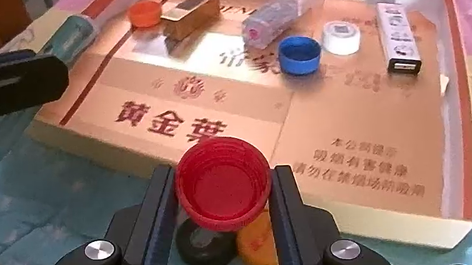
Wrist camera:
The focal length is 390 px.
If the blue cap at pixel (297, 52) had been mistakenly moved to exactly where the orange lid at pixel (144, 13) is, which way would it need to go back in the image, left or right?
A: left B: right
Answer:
B
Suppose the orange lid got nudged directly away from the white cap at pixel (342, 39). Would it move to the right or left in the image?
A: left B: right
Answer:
A
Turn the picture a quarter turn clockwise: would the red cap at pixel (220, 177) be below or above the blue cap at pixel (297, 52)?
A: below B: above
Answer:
B
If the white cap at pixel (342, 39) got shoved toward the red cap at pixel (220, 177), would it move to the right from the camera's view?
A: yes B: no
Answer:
B
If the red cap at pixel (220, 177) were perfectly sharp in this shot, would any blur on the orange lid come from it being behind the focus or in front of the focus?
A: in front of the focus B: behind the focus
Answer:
B
